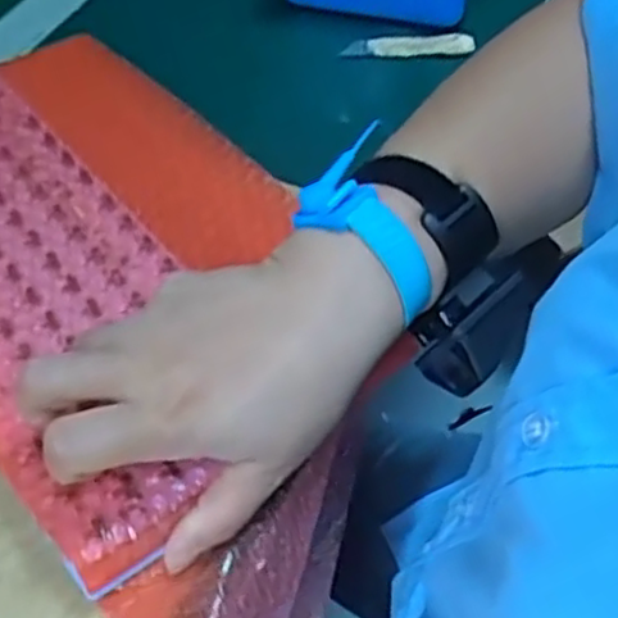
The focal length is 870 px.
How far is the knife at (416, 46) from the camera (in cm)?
59.4
